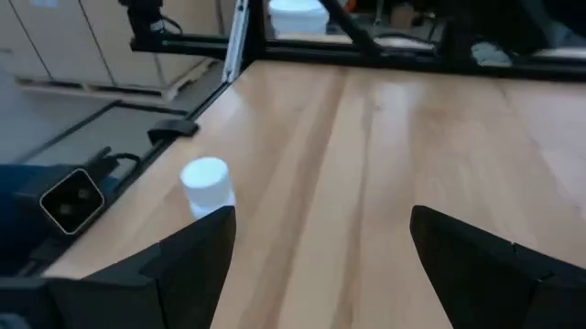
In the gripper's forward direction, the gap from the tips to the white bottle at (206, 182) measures 90 millimeters.
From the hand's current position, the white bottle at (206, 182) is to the left.
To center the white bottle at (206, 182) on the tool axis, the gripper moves 71 millimeters to the left and 27 millimeters down.
